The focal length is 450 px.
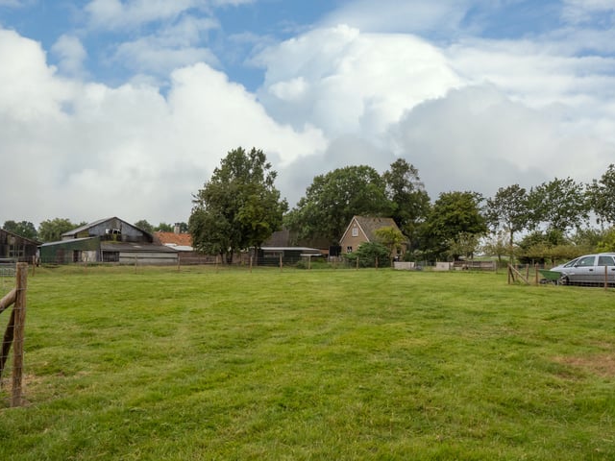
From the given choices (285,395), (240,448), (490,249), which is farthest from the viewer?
(490,249)

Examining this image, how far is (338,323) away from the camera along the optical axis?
1141 cm

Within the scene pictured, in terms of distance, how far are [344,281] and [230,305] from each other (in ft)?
37.8

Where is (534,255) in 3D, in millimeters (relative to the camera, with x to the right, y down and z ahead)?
(21631, 2429, 43094)

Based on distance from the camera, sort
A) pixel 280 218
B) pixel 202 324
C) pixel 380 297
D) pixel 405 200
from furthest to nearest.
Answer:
pixel 405 200 → pixel 280 218 → pixel 380 297 → pixel 202 324

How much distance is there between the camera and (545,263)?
4081 cm

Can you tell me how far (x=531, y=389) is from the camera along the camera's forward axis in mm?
6596

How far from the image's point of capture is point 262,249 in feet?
215

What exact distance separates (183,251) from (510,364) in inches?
2388

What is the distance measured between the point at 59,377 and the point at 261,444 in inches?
159

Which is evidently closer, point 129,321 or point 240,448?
point 240,448

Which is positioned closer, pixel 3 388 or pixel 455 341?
pixel 3 388

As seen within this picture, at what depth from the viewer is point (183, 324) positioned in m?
11.2

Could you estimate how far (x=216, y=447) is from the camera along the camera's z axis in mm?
4566

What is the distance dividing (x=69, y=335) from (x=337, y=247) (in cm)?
5683

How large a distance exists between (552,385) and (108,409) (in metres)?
6.26

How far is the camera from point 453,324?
37.8 ft

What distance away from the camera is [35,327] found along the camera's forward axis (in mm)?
10324

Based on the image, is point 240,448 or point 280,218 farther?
point 280,218

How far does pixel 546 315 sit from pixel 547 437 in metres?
8.74

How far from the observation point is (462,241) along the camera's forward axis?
158ft

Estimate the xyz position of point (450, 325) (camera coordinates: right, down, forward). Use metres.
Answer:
(3.60, 2.39, 11.40)

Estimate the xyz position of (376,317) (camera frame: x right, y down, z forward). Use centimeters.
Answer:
(190, 241, 1251)
